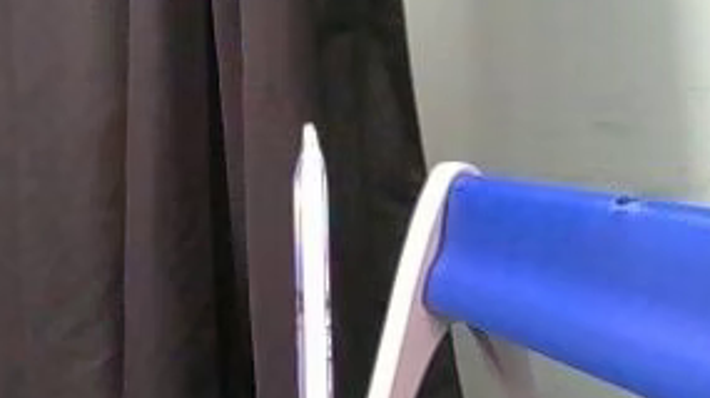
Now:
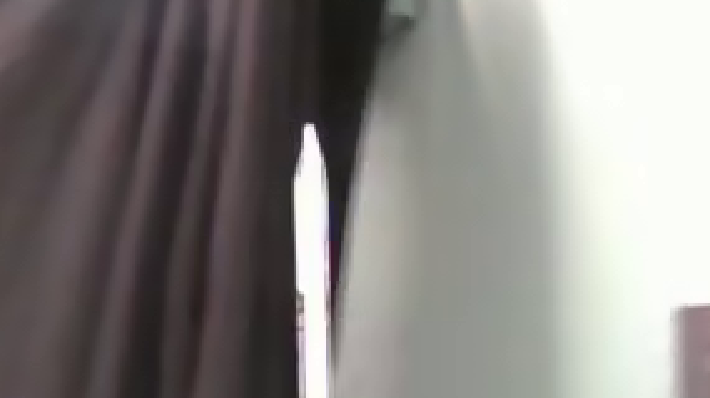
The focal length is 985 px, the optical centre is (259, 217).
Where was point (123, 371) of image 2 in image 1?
out of view
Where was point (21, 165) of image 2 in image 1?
out of view
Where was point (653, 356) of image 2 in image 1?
out of view
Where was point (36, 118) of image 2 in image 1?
out of view
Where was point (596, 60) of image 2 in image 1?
out of view
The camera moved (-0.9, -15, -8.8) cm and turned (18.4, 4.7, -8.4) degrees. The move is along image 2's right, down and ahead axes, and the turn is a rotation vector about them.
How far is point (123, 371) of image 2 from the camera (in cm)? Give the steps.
In image 1: out of view, so can't triangulate
Depth ~ 111.9 cm
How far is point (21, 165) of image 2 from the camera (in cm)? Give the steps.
In image 1: out of view, so can't triangulate
Depth ~ 130.2 cm
